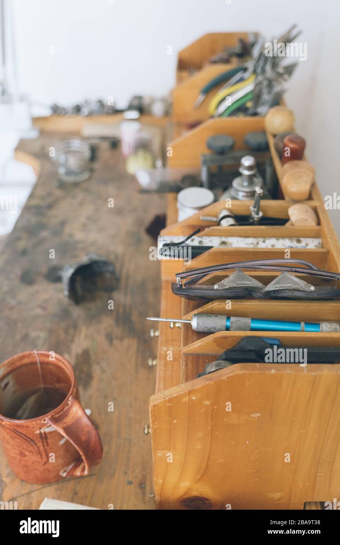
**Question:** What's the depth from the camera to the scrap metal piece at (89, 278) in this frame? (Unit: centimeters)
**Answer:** Around 94 centimeters.

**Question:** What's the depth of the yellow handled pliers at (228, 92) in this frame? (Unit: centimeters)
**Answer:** Around 102 centimeters.

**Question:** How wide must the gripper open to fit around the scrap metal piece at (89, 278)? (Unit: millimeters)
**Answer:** My estimate is 69 millimeters.

